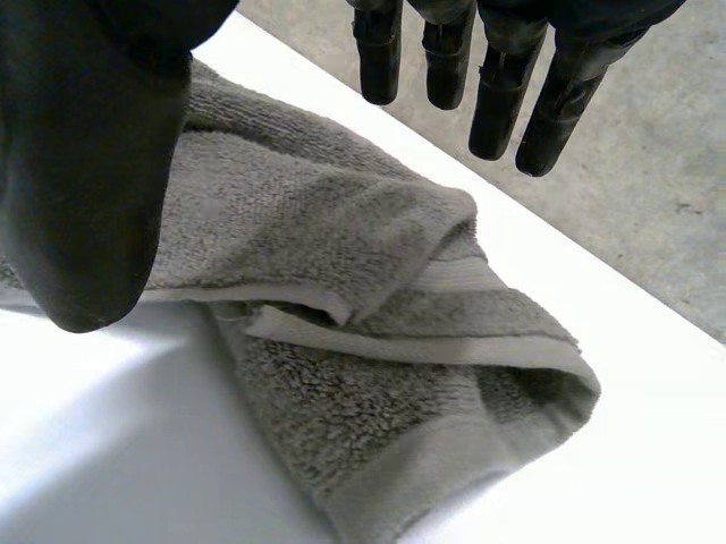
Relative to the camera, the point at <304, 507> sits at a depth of 13 centimetres.
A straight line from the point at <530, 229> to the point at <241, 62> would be 42 centimetres long.
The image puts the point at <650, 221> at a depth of 55 centimetres.
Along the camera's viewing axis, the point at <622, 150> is 55 centimetres out.
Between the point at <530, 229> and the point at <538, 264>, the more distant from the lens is the point at <530, 229>.
